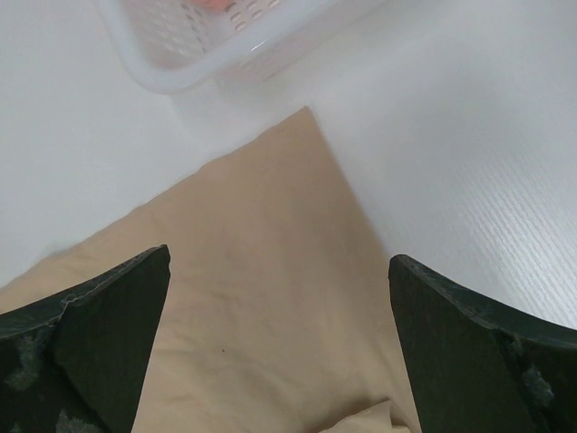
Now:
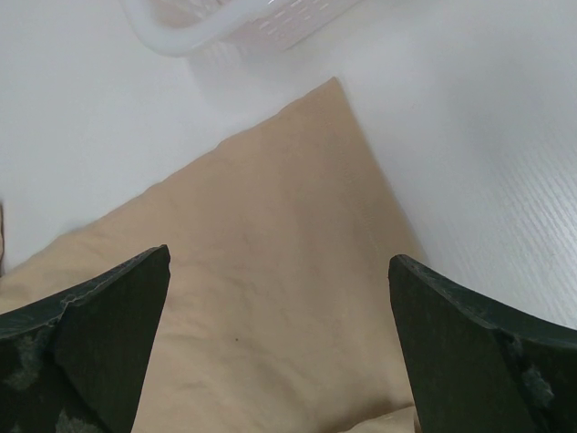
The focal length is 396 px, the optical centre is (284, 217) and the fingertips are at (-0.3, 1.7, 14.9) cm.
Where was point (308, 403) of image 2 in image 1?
[293, 405]
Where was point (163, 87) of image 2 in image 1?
[144, 116]
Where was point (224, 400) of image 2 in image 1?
[213, 410]
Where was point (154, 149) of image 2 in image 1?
[137, 174]
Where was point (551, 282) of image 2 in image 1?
[500, 282]
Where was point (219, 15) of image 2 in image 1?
[205, 60]
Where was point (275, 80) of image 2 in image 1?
[251, 109]
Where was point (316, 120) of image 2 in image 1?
[290, 144]
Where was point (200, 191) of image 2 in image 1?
[183, 212]
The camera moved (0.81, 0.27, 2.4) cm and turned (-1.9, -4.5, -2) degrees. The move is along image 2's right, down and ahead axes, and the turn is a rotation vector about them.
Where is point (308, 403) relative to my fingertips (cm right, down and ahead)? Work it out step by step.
In image 1: (293, 405)
Lens distortion: small
Corrected for the turn = (293, 405) rotated by (1.9, 4.5, 2) degrees = (318, 391)
Disparity in y = 391 - 403 = -12 px
Pixels from centre = 391 - 217 = 174 px
Depth = (focal length × move down - pixels from centre × move ahead) / disparity = (396 × 0.27 - 174 × 2.4) / (-12) = (106.92 - 417.6) / (-12) = -310.68 / (-12) = 25.9 cm
Right of the camera = (x - centre x) × depth / focal length = (308 - 284) × 25.9 / 396 = 1.6 cm
Down from the camera = (y - centre y) × depth / focal length = (403 - 217) × 25.9 / 396 = 12.2 cm
Offset = (right, down, depth) - fingertips = (1.6, 12.2, 25.9) - (-0.3, 1.7, 14.9) = (1.9, 10.5, 11.0) cm
If I closed now, would that point be between the fingertips? no
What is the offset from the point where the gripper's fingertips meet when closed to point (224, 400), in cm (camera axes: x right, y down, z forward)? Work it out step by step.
In image 1: (213, 410)
Lens distortion: small
Corrected for the turn = (213, 410) rotated by (1.9, 4.5, 2) degrees = (239, 390)
Disparity in x = 239 - 224 = 15 px
Pixels from centre = 239 - 284 = -45 px
Depth = (focal length × move right - pixels from centre × move ahead) / disparity = (396 × 0.81 - (-45) × 2.4) / 15 = (320.76 - (-108)) / 15 = 428.76 / 15 = 28.6 cm
Right of the camera = (x - centre x) × depth / focal length = (224 - 284) × 28.6 / 396 = -4.3 cm
Down from the camera = (y - centre y) × depth / focal length = (400 - 217) × 28.6 / 396 = 13.2 cm
Offset = (right, down, depth) - fingertips = (-4.3, 13.2, 28.6) - (-0.3, 1.7, 14.9) = (-4.0, 11.5, 13.7) cm
If I closed now, would that point be between the fingertips? no
